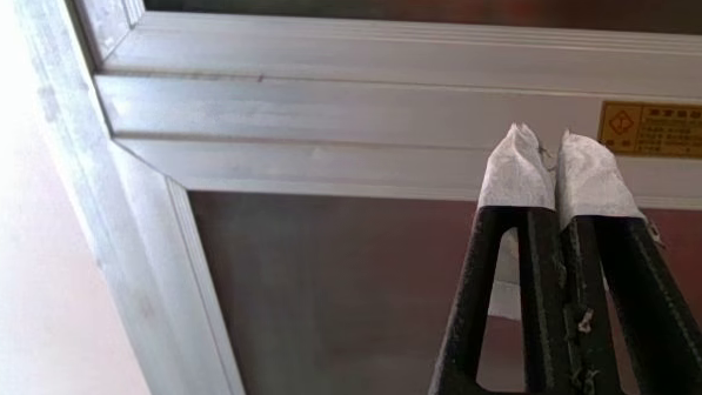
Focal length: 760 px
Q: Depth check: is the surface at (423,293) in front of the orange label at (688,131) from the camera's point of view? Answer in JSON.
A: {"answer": false}
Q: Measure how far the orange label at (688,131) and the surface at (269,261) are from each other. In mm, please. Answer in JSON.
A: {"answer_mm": 261}
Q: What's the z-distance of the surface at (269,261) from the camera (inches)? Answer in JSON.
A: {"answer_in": 19.3}
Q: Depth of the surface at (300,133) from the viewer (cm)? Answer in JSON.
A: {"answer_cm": 41.8}
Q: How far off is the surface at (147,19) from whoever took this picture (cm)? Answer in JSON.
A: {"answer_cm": 39.6}
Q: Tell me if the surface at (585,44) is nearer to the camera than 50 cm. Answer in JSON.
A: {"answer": true}
